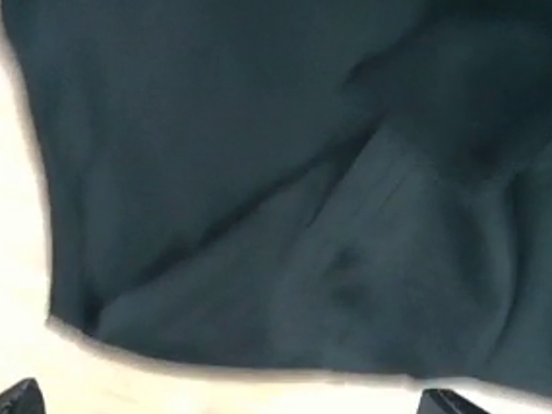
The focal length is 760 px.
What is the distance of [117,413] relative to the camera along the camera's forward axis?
36.6cm

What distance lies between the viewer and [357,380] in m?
0.310

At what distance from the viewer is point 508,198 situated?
25.2 centimetres

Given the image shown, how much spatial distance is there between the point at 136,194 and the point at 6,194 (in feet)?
0.214

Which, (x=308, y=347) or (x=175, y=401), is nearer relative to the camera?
(x=308, y=347)

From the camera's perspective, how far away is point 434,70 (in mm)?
240

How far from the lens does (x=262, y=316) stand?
0.306 metres

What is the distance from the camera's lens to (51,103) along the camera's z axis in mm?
292

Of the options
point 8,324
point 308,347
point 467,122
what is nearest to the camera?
point 467,122

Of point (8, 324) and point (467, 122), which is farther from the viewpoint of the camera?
point (8, 324)

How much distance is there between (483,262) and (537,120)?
61mm

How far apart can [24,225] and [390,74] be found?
0.572ft

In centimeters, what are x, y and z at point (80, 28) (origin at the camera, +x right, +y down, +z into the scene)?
(-6.9, -6.2, 27.4)

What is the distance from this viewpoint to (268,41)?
25.6cm

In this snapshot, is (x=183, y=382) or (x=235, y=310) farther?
(x=183, y=382)

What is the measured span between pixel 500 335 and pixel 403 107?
0.303ft

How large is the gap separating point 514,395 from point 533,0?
0.146 meters

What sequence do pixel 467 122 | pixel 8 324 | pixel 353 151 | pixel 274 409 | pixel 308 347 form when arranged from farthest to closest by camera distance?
pixel 8 324
pixel 274 409
pixel 308 347
pixel 353 151
pixel 467 122

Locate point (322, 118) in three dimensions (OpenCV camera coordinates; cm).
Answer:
(1.5, -2.9, 26.2)

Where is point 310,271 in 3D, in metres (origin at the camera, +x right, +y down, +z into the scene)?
(0.013, 0.025, 0.289)

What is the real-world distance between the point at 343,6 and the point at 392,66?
0.023 metres

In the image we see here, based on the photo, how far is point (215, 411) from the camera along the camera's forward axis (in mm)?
344

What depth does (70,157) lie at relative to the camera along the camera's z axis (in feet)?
0.986
